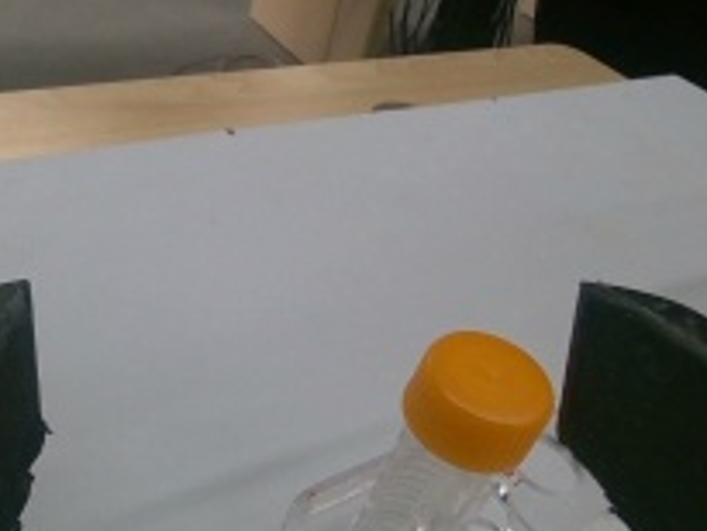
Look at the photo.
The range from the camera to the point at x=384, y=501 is 13.3 centimetres.
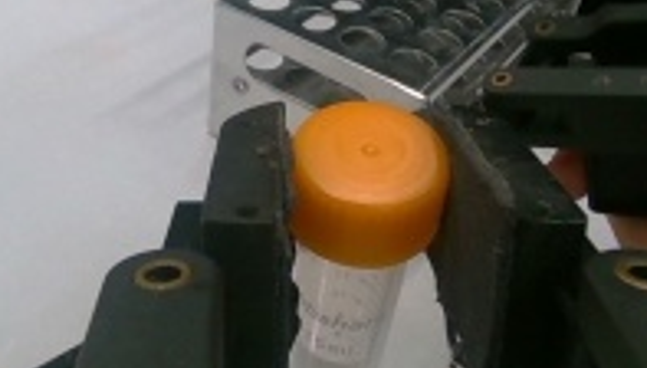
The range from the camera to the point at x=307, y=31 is 29.0 centimetres.
